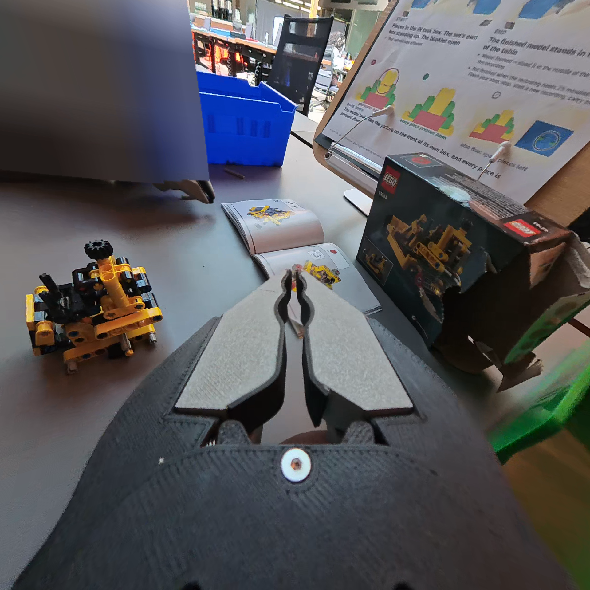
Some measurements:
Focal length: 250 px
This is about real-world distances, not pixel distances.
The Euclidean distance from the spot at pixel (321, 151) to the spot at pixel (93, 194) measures 32.2 centimeters.
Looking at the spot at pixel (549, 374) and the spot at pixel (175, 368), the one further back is the spot at pixel (549, 374).
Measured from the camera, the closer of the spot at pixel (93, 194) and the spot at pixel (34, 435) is the spot at pixel (34, 435).
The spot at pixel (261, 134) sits 43.3 centimeters from the camera.
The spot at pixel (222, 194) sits 37.2 centimeters from the camera.
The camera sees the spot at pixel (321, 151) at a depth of 38.6 centimeters.
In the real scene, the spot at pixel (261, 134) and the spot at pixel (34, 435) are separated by 47.2 centimeters, point to point.
